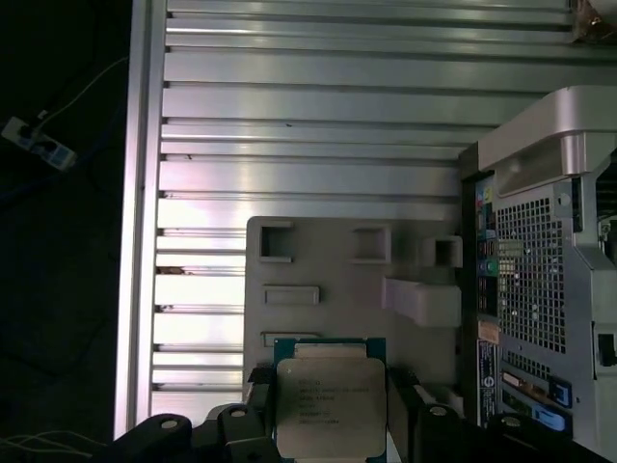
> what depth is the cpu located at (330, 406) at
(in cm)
14 cm.
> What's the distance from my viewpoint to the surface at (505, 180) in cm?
34 cm.
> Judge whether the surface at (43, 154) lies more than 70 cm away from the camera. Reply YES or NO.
YES.
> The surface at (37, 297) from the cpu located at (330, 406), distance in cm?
136 cm.
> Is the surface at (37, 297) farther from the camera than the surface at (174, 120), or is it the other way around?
The surface at (37, 297).
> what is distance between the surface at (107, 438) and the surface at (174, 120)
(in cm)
117 cm.
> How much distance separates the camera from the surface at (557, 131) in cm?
25 cm.
